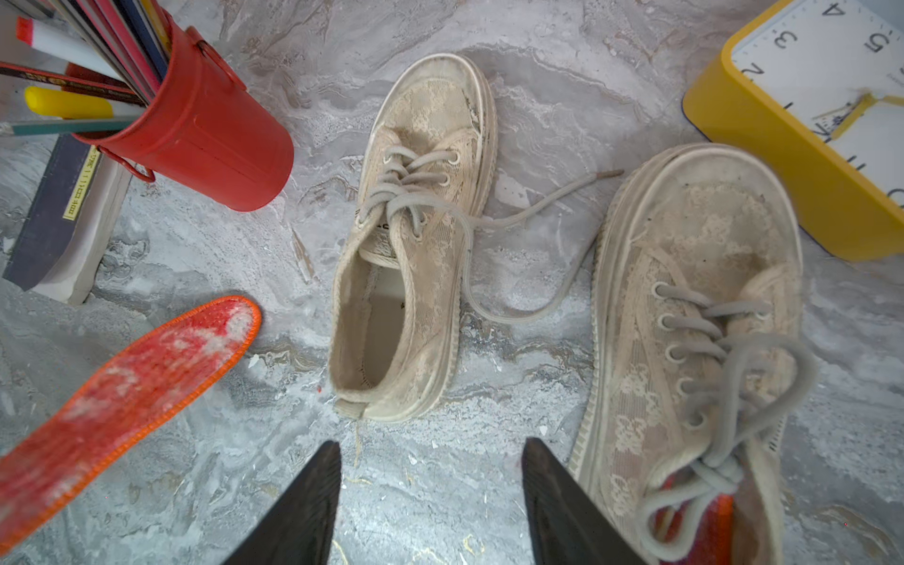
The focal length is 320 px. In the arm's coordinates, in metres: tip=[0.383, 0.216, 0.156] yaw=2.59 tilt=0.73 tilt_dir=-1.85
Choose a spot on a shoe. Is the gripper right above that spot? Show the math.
Shoe: pixel (704, 371)
Where the gripper would land: (481, 400)
Offset right in the picture: about 0.110 m
Offset up in the picture: about 0.022 m
Picture right, in the arm's axes = (cos(yaw), sin(yaw)) = (cos(2.59), sin(2.59)) = (-0.852, 0.524)
Picture up, in the arm's axes = (-sin(yaw), cos(yaw)) = (-0.524, -0.852)
Move = offset right * picture right + offset up * picture up = 0.110 * (-0.852, 0.524) + 0.022 * (-0.524, -0.852) = (-0.105, 0.039) m
Goal = tip + move = (0.383, 0.216) + (-0.105, 0.039) = (0.278, 0.255) m
Distance to move = sqrt((-0.105)^2 + 0.039^2) = 0.112 m
Lined up (within 0.02 m)? 0.112 >= 0.02, so no
